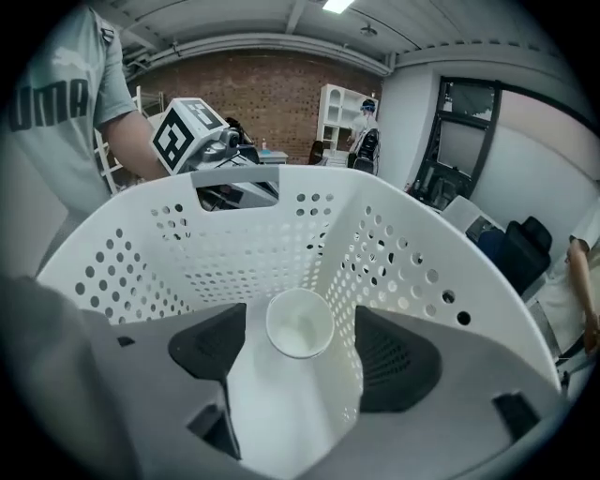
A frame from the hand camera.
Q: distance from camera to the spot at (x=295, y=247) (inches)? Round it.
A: Roughly 7 inches.
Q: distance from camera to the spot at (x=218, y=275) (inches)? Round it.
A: Roughly 7 inches.
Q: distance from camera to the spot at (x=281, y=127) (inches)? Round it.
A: Roughly 81 inches.
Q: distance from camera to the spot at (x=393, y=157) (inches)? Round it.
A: Roughly 81 inches.
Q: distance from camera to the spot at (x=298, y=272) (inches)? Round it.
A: Roughly 8 inches.
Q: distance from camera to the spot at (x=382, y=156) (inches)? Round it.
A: Roughly 88 inches.
